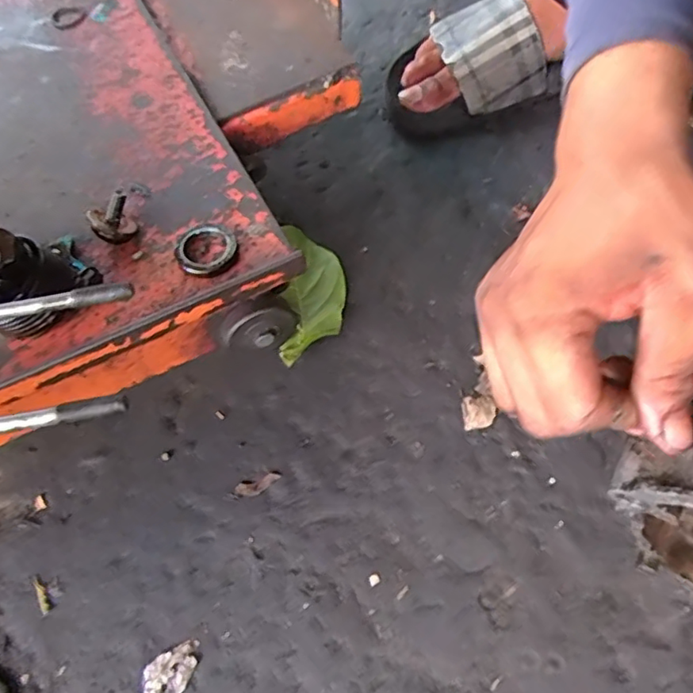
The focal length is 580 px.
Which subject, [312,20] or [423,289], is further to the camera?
[423,289]

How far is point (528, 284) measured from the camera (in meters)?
0.214

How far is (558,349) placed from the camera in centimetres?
20.8

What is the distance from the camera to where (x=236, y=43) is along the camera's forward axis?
1.112 ft

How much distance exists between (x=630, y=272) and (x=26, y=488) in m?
0.382

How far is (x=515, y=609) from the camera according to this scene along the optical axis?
1.080 ft

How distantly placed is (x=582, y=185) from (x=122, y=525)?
12.94 inches

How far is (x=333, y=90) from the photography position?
325 millimetres

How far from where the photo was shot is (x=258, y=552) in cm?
35.7

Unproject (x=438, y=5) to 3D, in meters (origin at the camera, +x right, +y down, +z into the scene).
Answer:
(0.095, -0.355, 0.601)

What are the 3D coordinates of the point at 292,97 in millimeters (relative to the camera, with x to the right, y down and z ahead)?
(-30, -136, 317)

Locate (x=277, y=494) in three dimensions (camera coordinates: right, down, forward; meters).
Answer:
(-0.044, 0.095, 0.373)

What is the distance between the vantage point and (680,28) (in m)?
0.231

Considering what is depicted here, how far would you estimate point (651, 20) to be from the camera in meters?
0.232

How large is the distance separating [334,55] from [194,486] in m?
0.278

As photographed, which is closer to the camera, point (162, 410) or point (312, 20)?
point (312, 20)

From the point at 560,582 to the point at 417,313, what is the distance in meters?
0.202

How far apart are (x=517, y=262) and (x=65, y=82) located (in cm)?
26.8

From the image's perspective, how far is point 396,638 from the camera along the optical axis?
32.6 cm

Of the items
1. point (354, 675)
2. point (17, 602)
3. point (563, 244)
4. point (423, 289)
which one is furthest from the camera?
point (423, 289)

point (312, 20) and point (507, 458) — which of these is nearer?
point (312, 20)

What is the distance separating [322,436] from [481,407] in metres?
0.109

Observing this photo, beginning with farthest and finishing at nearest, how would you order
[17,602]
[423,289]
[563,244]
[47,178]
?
[423,289] → [17,602] → [47,178] → [563,244]
